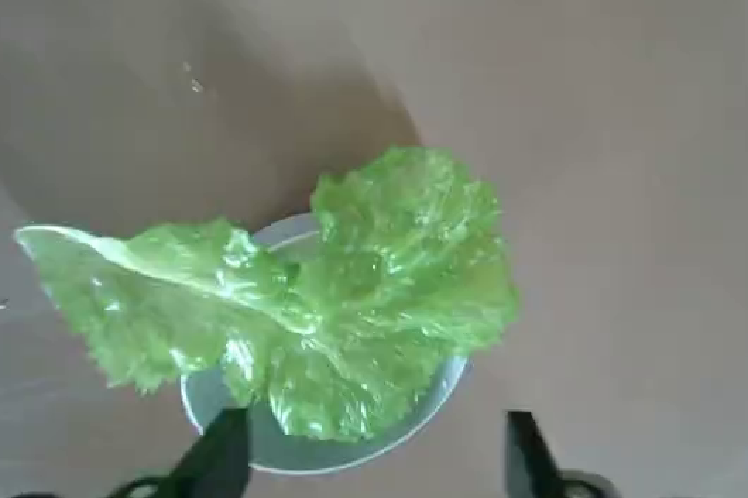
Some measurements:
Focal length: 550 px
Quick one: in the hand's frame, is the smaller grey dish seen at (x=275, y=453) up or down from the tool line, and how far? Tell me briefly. The gripper should go 4.6 centimeters down.
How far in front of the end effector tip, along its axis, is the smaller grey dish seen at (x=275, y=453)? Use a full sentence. The smaller grey dish seen at (x=275, y=453) lies ahead of the gripper tips, along the gripper axis, by 7.2 centimeters.
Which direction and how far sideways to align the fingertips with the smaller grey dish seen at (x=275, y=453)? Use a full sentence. Relative to the jaws, the side-to-side position of the smaller grey dish seen at (x=275, y=453) is 5.0 centimeters to the left.
